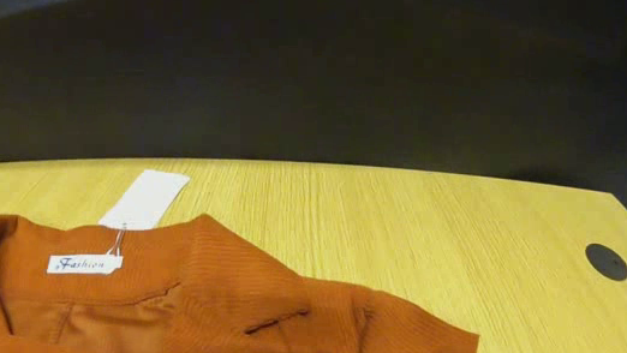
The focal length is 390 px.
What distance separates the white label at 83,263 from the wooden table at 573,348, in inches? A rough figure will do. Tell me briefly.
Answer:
distance from the white label at 83,263 to the wooden table at 573,348 is roughly 13 inches
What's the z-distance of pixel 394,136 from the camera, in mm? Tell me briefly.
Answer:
Pixel 394,136 sits 338 millimetres from the camera.
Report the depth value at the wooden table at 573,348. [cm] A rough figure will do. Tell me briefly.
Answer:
In camera coordinates, the wooden table at 573,348 has a depth of 18 centimetres.
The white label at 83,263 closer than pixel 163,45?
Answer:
Yes.
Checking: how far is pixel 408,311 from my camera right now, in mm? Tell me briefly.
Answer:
Pixel 408,311 has a depth from the camera of 201 millimetres.
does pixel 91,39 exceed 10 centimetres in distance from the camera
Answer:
Yes.
